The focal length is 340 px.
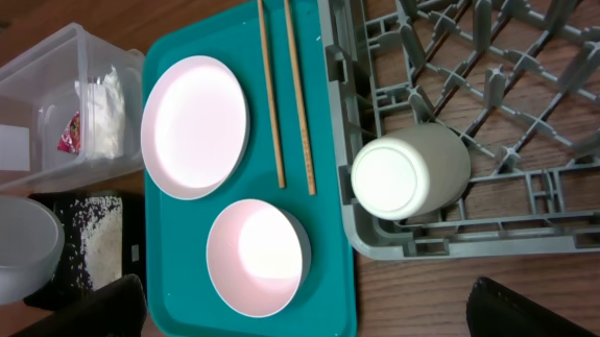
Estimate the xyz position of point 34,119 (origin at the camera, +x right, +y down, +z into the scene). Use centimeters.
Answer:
(-49.2, -9.1, 63.0)

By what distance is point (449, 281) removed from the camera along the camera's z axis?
30.0 cm

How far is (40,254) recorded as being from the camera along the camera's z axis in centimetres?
35.0

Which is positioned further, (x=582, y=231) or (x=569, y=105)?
(x=569, y=105)

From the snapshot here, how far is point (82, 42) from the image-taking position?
1.387 feet

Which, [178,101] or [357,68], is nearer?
[357,68]

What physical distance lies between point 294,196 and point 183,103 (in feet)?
0.70

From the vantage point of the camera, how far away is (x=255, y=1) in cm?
40.5

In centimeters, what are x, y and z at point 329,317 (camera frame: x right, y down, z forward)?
(3.1, 15.5, 35.0)

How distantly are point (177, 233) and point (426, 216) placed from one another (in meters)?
0.33

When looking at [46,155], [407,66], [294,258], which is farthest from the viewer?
[46,155]

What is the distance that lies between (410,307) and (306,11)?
0.33 metres

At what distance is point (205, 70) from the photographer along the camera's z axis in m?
0.44

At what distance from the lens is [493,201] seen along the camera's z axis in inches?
11.17

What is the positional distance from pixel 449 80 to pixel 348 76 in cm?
8.9

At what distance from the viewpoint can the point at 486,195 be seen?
0.29 m

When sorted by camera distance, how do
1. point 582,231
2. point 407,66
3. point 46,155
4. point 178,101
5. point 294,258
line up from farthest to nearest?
point 46,155, point 178,101, point 294,258, point 407,66, point 582,231

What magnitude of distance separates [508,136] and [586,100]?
0.06m

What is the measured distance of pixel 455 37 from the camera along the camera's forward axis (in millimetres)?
309

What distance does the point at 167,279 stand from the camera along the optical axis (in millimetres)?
468

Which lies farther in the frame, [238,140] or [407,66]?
[238,140]

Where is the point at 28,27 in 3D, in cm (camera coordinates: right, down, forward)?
(-56.8, -29.5, 71.3)

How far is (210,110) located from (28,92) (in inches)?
15.45
